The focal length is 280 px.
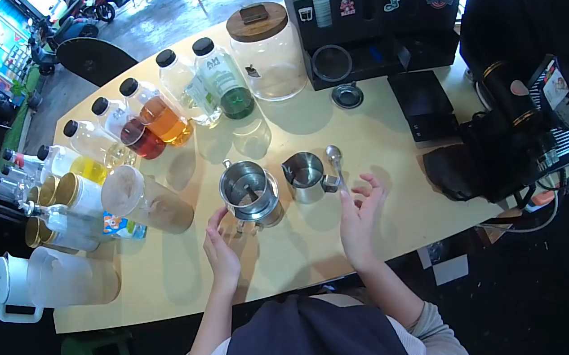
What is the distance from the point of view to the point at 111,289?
0.55m

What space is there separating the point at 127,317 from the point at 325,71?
778mm

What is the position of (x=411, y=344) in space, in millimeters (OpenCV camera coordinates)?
(140, 168, 229)

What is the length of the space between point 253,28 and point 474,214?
1.922 ft

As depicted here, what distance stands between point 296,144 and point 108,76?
900 millimetres

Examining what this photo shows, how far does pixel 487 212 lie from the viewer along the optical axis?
488mm

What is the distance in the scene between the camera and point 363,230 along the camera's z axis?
41.2cm

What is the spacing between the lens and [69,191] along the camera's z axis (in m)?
0.49

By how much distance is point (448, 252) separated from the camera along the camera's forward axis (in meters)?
0.99

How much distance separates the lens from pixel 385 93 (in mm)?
604

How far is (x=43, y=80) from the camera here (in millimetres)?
3372

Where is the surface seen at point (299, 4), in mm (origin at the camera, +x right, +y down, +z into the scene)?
(37, -340, 461)

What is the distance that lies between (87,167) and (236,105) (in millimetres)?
454

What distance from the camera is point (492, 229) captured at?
101.0 cm

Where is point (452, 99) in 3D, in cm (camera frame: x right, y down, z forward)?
(40.7, -20.3, 56.1)

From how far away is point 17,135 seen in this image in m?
2.97

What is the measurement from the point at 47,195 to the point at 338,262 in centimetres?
71.7
